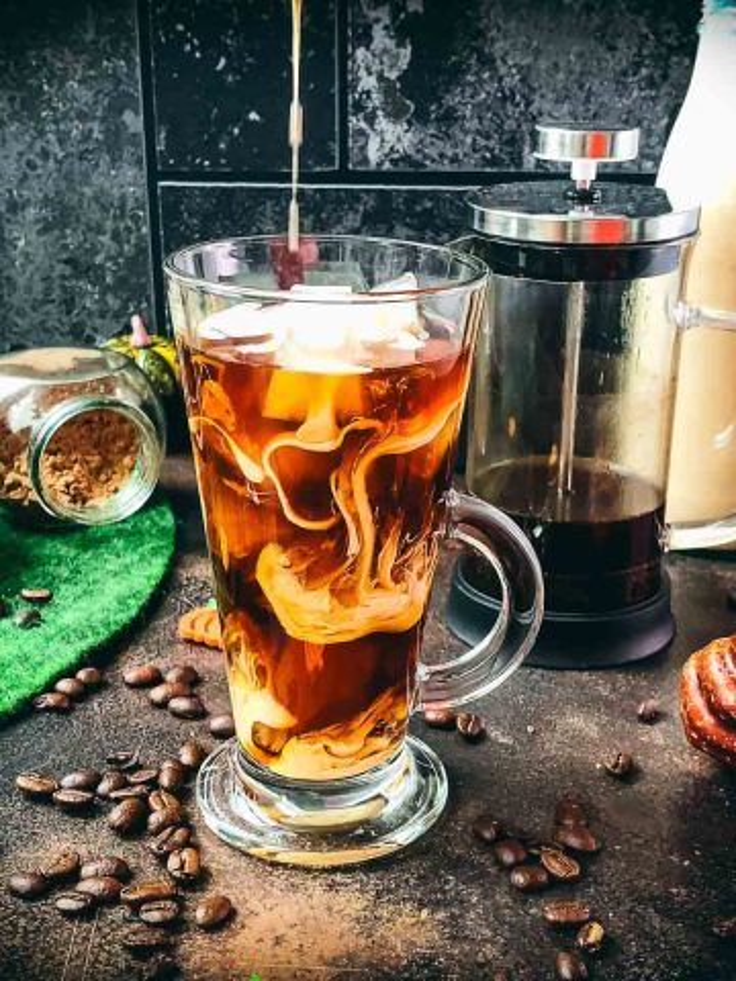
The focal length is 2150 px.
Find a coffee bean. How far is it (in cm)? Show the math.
Pixel: (148, 892)
Edge pixels: (121, 898), (174, 888)
Apparent span = √((174 − 121)² + (898 − 888)²) = 54 px
Real span ≈ 1.3 cm
Depth = focal length × real span ÷ apparent span = 2150 × 1.3 ÷ 54 = 51.8 cm
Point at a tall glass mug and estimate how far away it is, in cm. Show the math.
Pixel: (338, 530)
Edge pixels: (332, 236), (344, 861)
Apparent span = √((344 − 332)² + (861 − 236)²) = 625 px
Real span ≈ 16.1 cm
Depth = focal length × real span ÷ apparent span = 2150 × 16.1 ÷ 625 = 55.4 cm
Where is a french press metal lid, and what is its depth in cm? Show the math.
Pixel: (581, 197)
Edge pixels: (473, 197), (698, 211)
Apparent span = √((698 − 473)² + (211 − 197)²) = 225 px
Real span ≈ 6.4 cm
Depth = focal length × real span ÷ apparent span = 2150 × 6.4 ÷ 225 = 61.2 cm
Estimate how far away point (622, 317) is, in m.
0.650
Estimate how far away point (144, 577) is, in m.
0.684
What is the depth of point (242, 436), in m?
0.538
